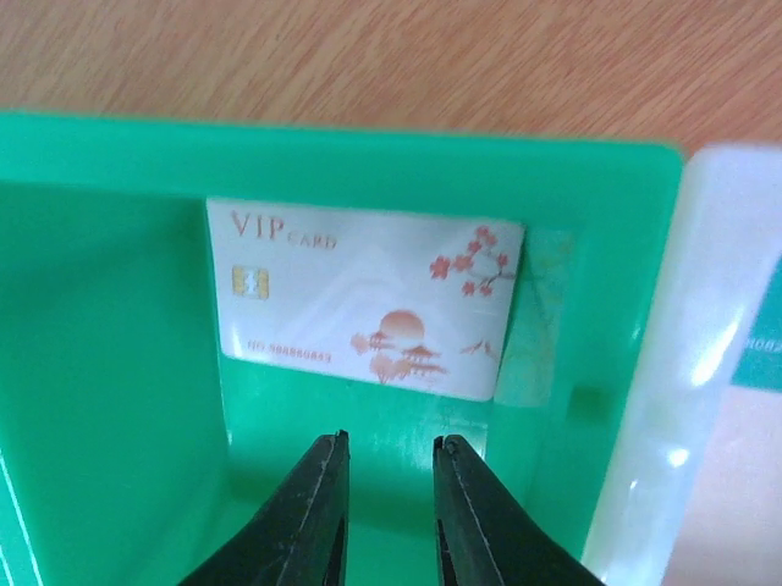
Suppose the camera faces due south. Is the teal credit card near column 759, row 371 on the west or east side of the white VIP card near column 386, row 298? -> West.
Sweeping your eyes across from the left edge, would the teal credit card near column 759, row 371 be seen before or after the midpoint? -> After.
